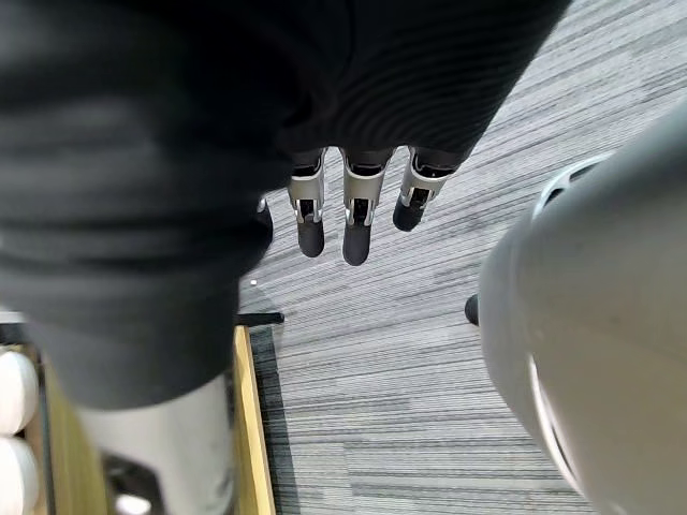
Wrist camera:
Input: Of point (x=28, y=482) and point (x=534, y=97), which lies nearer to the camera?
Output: Going with point (x=28, y=482).
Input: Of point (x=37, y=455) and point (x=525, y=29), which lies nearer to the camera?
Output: Going with point (x=525, y=29).
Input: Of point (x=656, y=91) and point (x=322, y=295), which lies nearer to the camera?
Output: Going with point (x=656, y=91).
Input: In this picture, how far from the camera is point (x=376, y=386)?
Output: It's about 634 millimeters away.
